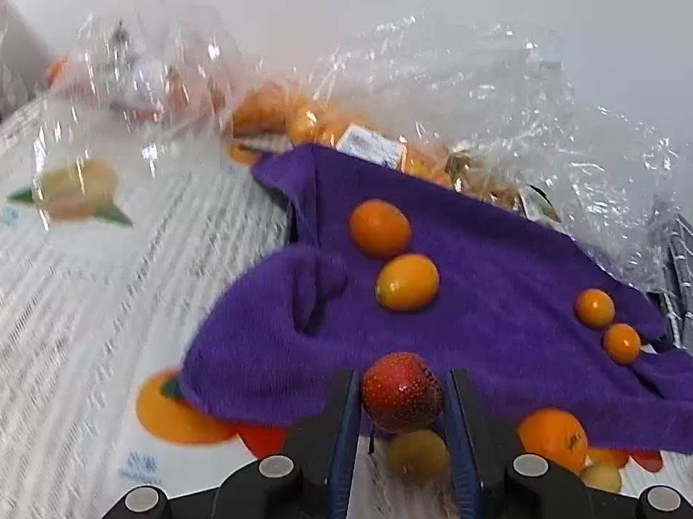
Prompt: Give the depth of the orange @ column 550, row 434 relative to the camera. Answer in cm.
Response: Looks like 19.2 cm.

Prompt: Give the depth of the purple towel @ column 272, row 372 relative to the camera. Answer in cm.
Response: Looks like 17.1 cm.

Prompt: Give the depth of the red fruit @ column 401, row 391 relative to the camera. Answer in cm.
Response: Looks like 11.2 cm.

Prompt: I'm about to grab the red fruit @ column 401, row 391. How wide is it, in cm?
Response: About 2.0 cm, judging by the image.

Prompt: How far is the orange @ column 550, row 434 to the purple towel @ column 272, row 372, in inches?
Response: About 5.1 in apart.

